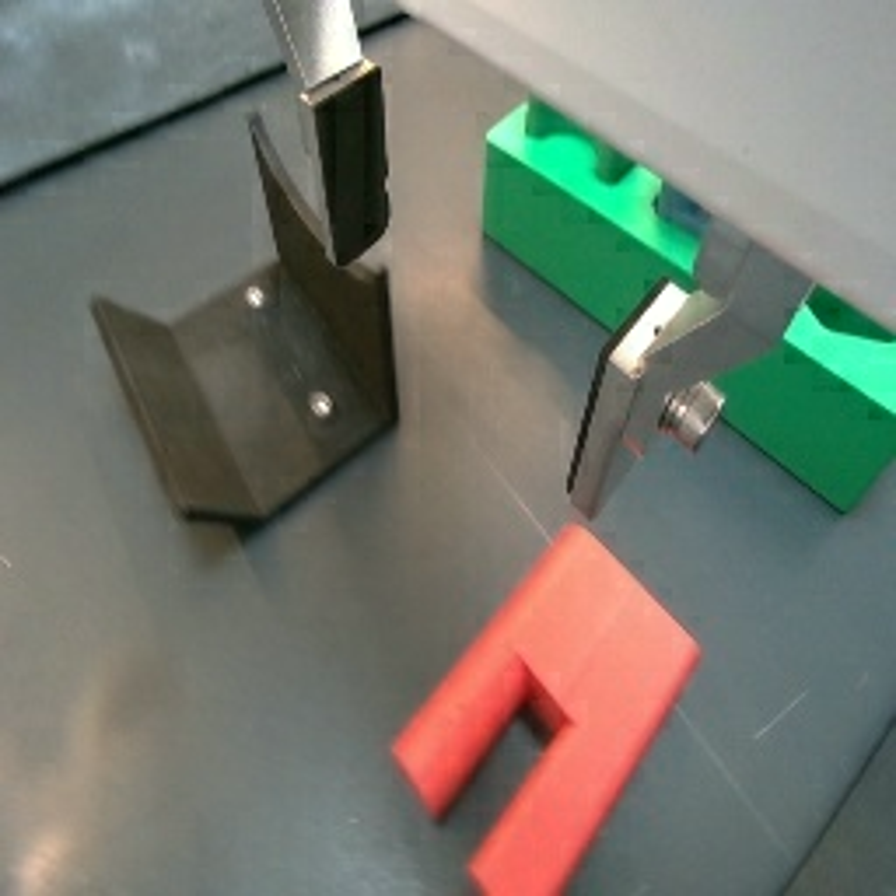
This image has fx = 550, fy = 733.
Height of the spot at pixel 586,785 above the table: 2.4 centimeters
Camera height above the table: 22.0 centimeters
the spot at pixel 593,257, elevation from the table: 2.9 centimeters
